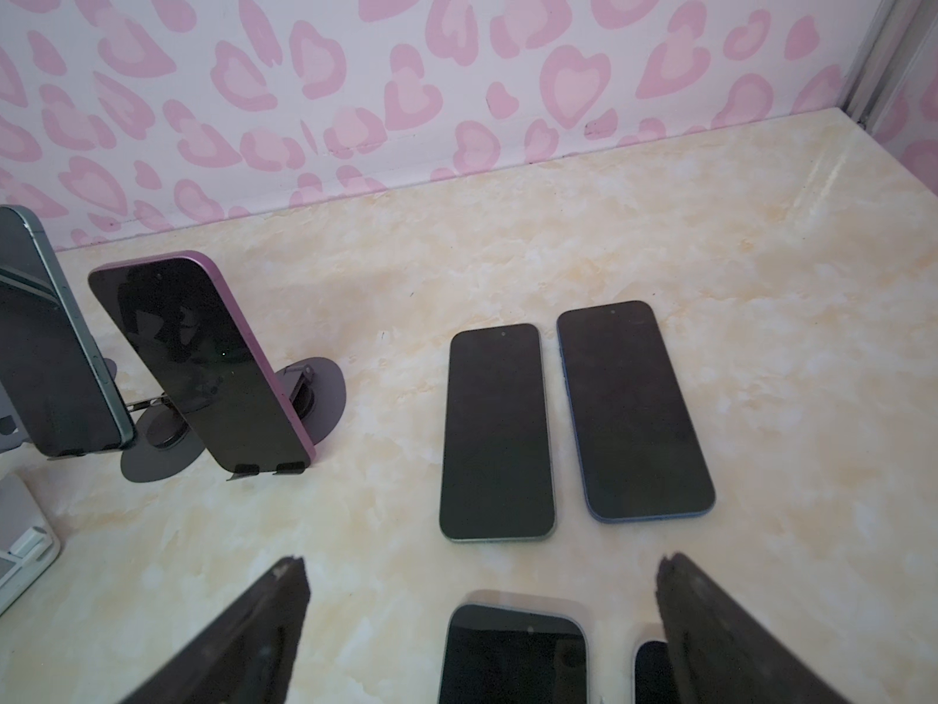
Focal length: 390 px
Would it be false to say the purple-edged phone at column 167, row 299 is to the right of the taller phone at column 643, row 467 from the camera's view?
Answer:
Yes.
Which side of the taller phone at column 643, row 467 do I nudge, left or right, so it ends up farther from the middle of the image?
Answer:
Left.
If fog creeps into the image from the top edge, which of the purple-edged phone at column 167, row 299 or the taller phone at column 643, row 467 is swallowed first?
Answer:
The purple-edged phone.
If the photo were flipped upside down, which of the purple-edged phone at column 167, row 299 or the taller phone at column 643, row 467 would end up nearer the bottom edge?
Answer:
The purple-edged phone.
